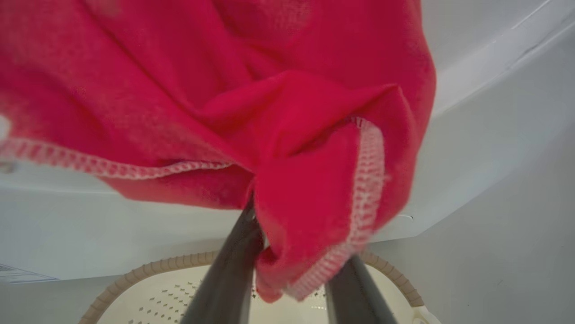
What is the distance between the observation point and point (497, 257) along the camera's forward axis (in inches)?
14.71

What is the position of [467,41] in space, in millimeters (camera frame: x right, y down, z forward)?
(85, -54, 99)

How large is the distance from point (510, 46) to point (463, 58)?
2.0cm

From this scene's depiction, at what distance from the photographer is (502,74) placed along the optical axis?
0.103 m

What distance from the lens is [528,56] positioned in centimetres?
9.6

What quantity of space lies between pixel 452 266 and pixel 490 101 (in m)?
0.361

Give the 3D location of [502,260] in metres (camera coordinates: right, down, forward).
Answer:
(0.385, 0.184, 0.371)

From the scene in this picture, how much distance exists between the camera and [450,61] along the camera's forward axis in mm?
106

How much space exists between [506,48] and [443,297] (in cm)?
38.1

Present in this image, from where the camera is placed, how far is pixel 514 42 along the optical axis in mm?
95

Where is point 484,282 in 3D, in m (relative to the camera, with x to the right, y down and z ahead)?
(0.328, 0.207, 0.347)

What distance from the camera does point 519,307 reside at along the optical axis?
328mm

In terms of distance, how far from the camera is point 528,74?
103mm

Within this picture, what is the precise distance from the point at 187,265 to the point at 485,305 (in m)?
0.447

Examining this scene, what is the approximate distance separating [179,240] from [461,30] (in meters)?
0.264

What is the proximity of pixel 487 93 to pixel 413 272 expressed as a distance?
333 millimetres

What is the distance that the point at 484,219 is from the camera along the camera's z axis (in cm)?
41.5

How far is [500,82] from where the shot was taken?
107mm
